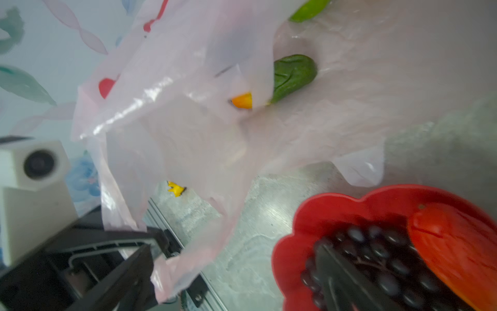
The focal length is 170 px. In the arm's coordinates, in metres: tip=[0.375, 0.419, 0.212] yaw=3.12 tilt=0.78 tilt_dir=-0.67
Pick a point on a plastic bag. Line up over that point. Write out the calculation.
Plastic bag: at (404, 57)
Where the gripper would land: (307, 198)
Gap right in the picture: about 0.086 m
Gap up in the picture: about 0.144 m
Picture right, in the arm's axes = (cos(yaw), sin(yaw)) = (cos(3.12), sin(3.12)) = (-1.000, 0.022)
Picture up, in the arm's axes = (-sin(yaw), cos(yaw)) = (-0.022, -1.000)
Move = gap right * picture right + gap up * picture up = 0.086 * (-1.000, 0.022) + 0.144 * (-0.022, -1.000) = (-0.089, -0.142) m
Goal = tip + move = (0.375, 0.419) + (-0.089, -0.142) = (0.286, 0.277) m
Distance to move = sqrt((-0.089)^2 + (-0.142)^2) = 0.168 m
Already lined up (within 0.02 m)? 0.168 >= 0.02, so no
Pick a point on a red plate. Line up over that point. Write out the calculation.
Red plate: at (389, 204)
Where the gripper would land: (307, 198)
Gap right in the picture: about 0.075 m
Gap up in the picture: about 0.002 m
Picture right, in the arm's axes = (cos(yaw), sin(yaw)) = (cos(3.12), sin(3.12)) = (-1.000, 0.022)
Picture up, in the arm's axes = (-sin(yaw), cos(yaw)) = (-0.022, -1.000)
Move = gap right * picture right + gap up * picture up = 0.075 * (-1.000, 0.022) + 0.002 * (-0.022, -1.000) = (-0.075, 0.000) m
Goal = tip + move = (0.375, 0.419) + (-0.075, 0.000) = (0.300, 0.419) m
Distance to move = sqrt((-0.075)^2 + 0.000^2) = 0.075 m
Already lined up (within 0.02 m)? 0.075 >= 0.02, so no
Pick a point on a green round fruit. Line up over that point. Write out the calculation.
Green round fruit: at (309, 12)
Where the gripper would land: (307, 198)
Gap right in the picture: about -0.005 m
Gap up in the picture: about 0.218 m
Picture right, in the arm's axes = (cos(yaw), sin(yaw)) = (cos(3.12), sin(3.12)) = (-1.000, 0.022)
Picture up, in the arm's axes = (-sin(yaw), cos(yaw)) = (-0.022, -1.000)
Move = gap right * picture right + gap up * picture up = -0.005 * (-1.000, 0.022) + 0.218 * (-0.022, -1.000) = (0.000, -0.218) m
Goal = tip + move = (0.375, 0.419) + (0.000, -0.218) = (0.375, 0.201) m
Distance to move = sqrt(0.000^2 + (-0.218)^2) = 0.218 m
Already lined up (within 0.02 m)? 0.218 >= 0.02, so no
